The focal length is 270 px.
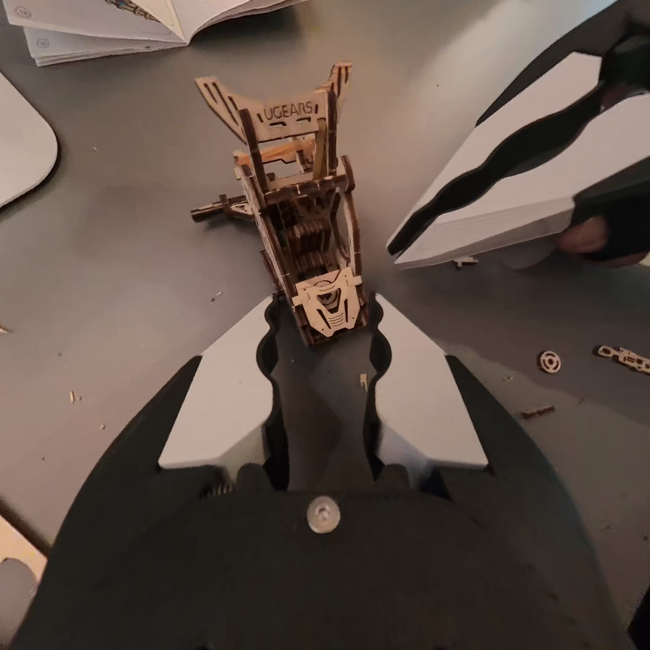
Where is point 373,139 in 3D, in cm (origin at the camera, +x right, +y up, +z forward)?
(3.2, 12.4, 18.3)

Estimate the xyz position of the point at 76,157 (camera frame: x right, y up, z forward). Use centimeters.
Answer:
(-14.2, 9.6, 15.6)

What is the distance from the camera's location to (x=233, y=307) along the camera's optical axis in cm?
15.1

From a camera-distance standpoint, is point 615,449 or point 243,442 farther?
point 615,449

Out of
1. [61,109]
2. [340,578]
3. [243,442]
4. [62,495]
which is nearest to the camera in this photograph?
[340,578]

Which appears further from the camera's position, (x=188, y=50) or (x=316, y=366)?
(x=188, y=50)

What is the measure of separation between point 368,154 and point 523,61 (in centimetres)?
16.0

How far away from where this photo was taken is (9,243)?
0.469 ft

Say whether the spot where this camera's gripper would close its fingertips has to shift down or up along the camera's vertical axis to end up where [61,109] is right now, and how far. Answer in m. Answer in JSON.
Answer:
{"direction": "up", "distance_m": 0.111}

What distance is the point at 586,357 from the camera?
170 millimetres

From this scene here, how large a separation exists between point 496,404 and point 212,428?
7.6cm

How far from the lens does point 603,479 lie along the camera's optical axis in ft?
0.514

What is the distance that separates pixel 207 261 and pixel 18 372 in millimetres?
104

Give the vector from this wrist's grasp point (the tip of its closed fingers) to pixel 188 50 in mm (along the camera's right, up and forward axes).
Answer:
(-90, 165, 27)

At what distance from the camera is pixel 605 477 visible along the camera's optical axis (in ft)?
0.515

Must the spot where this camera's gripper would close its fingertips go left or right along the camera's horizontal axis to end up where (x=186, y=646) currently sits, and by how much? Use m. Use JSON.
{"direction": "left", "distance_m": 0.019}

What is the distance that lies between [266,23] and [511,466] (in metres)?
0.286

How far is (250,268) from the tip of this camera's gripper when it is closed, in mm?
47

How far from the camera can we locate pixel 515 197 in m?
0.100

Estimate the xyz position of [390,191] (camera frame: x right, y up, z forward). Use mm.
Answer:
(42, 87, 177)

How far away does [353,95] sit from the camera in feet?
0.616

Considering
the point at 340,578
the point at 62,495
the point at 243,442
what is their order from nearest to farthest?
1. the point at 340,578
2. the point at 243,442
3. the point at 62,495

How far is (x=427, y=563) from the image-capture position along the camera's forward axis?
1.71 inches

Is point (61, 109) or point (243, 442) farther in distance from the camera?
point (61, 109)

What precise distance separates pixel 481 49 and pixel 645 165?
0.690 feet

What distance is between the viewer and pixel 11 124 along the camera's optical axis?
5.97 inches

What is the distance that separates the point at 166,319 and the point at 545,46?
352 millimetres
